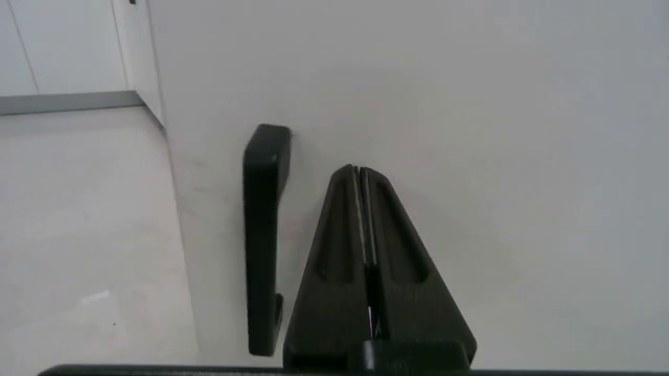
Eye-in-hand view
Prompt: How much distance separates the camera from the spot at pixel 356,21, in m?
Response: 0.12

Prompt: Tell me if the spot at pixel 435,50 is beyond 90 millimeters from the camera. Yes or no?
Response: Yes

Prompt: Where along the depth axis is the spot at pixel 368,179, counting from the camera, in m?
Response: 0.12

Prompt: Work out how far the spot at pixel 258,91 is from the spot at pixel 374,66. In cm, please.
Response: 4

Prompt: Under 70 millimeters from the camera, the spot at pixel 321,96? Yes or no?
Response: No

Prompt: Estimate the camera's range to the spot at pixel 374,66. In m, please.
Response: 0.12

